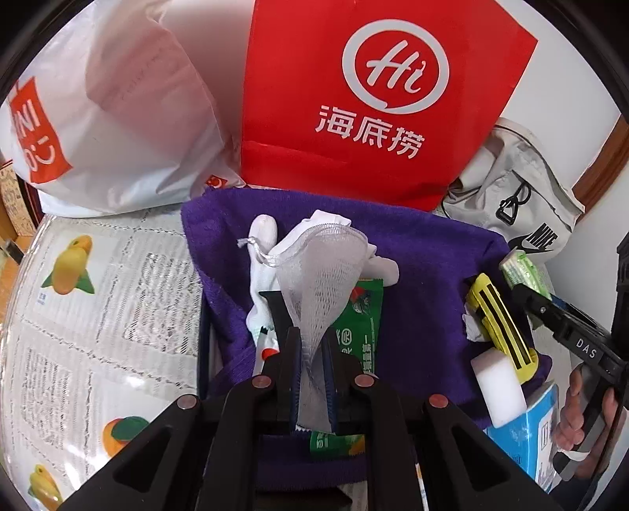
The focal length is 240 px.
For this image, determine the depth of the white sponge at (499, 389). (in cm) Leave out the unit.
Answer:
11.5
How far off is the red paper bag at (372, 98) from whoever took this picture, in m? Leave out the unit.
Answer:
0.149
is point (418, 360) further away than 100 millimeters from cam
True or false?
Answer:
True.
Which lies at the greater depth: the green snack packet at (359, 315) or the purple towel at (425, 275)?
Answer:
purple towel
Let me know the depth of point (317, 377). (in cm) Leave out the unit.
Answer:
11.9
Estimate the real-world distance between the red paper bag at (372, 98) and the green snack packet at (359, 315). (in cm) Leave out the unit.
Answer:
16.5
